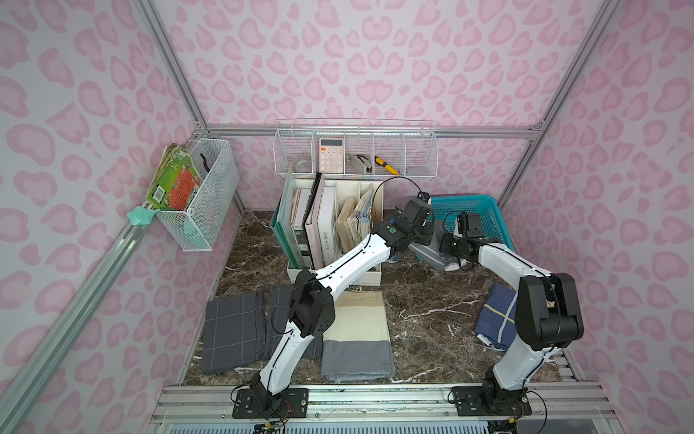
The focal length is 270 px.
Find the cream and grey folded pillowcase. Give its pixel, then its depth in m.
(360, 349), 0.830 m
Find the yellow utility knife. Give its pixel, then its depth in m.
(389, 167), 0.996 m
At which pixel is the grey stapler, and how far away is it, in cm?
(359, 161), 100.9 cm
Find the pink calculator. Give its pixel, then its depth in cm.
(331, 159), 96.6 cm
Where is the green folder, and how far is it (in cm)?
(280, 225), 77.2 cm
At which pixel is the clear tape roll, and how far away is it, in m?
(304, 167), 1.000 m
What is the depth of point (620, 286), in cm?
72.5
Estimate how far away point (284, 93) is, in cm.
89.3
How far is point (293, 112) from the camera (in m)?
0.94
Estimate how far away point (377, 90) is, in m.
0.89
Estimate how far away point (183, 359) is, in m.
0.87
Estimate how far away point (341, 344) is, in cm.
84.4
